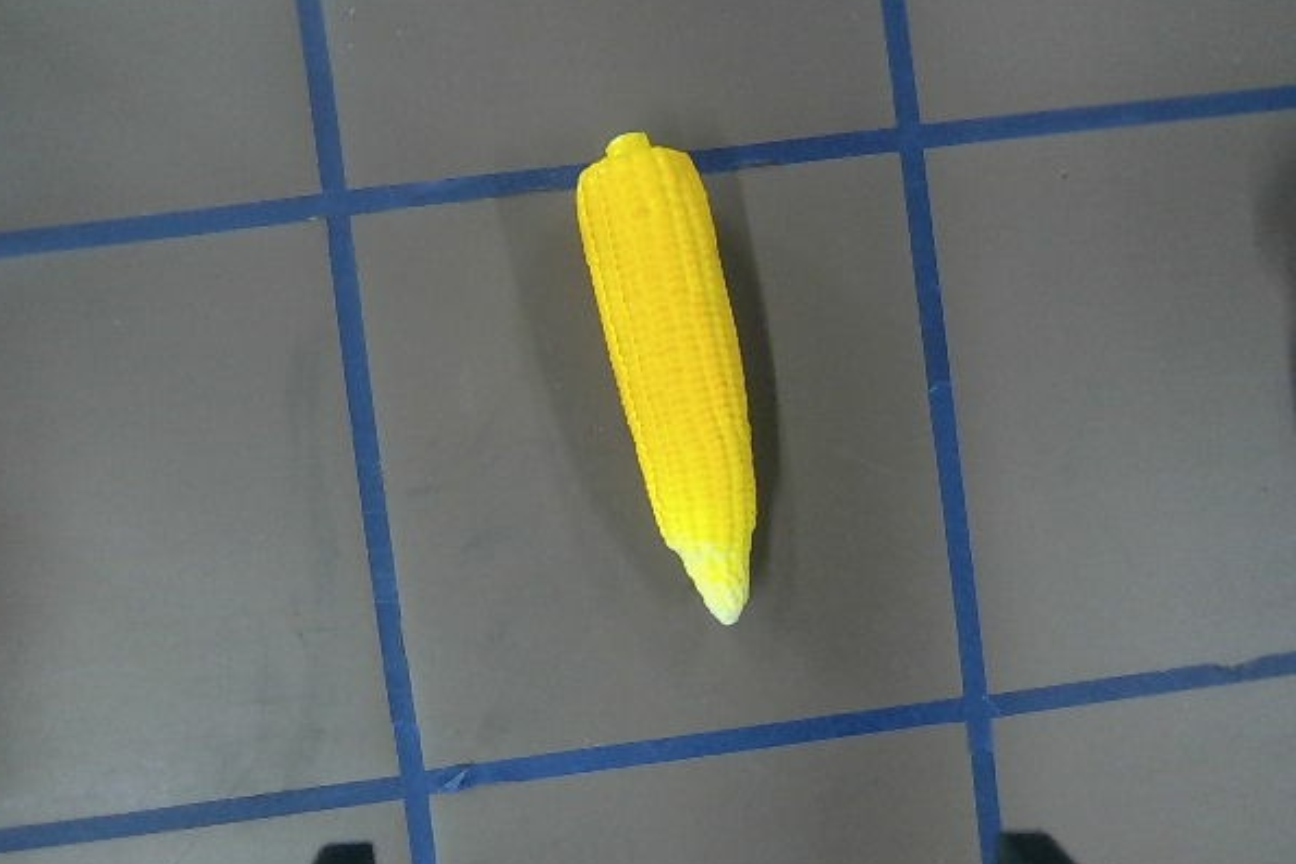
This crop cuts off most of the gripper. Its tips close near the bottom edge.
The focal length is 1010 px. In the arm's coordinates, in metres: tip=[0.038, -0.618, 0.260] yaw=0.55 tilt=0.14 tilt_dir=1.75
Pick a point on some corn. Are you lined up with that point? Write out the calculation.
Corn: at (645, 210)
Where the gripper would land: (608, 656)
Gap right in the image ≈ 0.013 m
Gap up in the image ≈ 0.165 m
Image right, in the arm's axes = (cos(yaw), sin(yaw)) = (cos(0.55), sin(0.55)) = (0.853, 0.523)
Image up, in the arm's axes = (-sin(yaw), cos(yaw)) = (-0.523, 0.853)
Move = gap right × image right + gap up × image up = 0.013 × (0.853, 0.523) + 0.165 × (-0.523, 0.853) = (-0.075, 0.148) m
Target = tip + move = (0.038, -0.618) + (-0.075, 0.148) = (-0.037, -0.470) m
Distance to move = √((-0.075)² + 0.148²) = 0.166 m
Lined up (within 0.02 m)? 0.166 ≥ 0.02, so no
